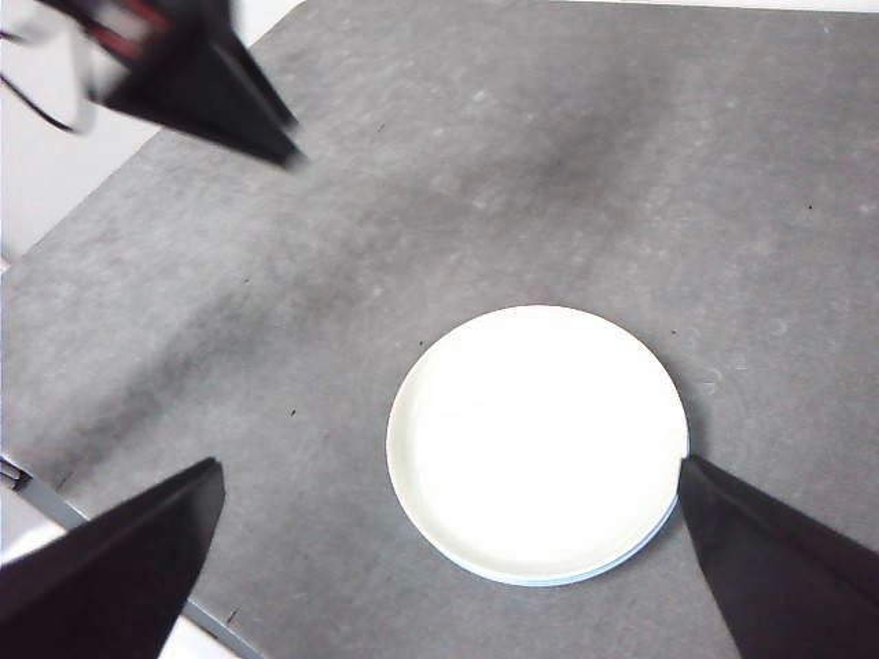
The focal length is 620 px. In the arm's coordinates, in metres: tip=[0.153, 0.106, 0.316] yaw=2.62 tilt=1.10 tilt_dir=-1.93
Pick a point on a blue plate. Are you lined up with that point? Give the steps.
Blue plate: pixel (609, 562)
Going straight down, the gripper lands: below the image
Error right in the image ≈ 0.016 m
Error up in the image ≈ 0.076 m
Image right, in the arm's axes = (cos(yaw), sin(yaw)) = (cos(2.62), sin(2.62)) = (-0.867, 0.498)
Image up, in the arm's axes = (-sin(yaw), cos(yaw)) = (-0.498, -0.867)
Move = error right × image right + error up × image up = 0.016 × (-0.867, 0.498) + 0.076 × (-0.498, -0.867) = (-0.052, -0.058) m
Goal = tip + move = (0.153, 0.106) + (-0.052, -0.058) = (0.101, 0.048) m
Distance to move = √((-0.052)² + (-0.058)²) = 0.078 m
Lined up (within 0.02 m)? 0.078 ≥ 0.02, so no
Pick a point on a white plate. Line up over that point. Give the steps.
White plate: pixel (536, 440)
Going straight down, the gripper lands: below the image
Error right in the image ≈ -0.021 m
Error up in the image ≈ 0.169 m
Image right, in the arm's axes = (cos(yaw), sin(yaw)) = (cos(2.62), sin(2.62)) = (-0.867, 0.498)
Image up, in the arm's axes = (-sin(yaw), cos(yaw)) = (-0.498, -0.867)
Move = error right × image right + error up × image up = -0.021 × (-0.867, 0.498) + 0.169 × (-0.498, -0.867) = (-0.066, -0.157) m
Goal = tip + move = (0.153, 0.106) + (-0.066, -0.157) = (0.087, -0.051) m
Distance to move = √((-0.066)² + (-0.157)²) = 0.170 m
Already lined up (within 0.02 m)? 0.170 ≥ 0.02, so no
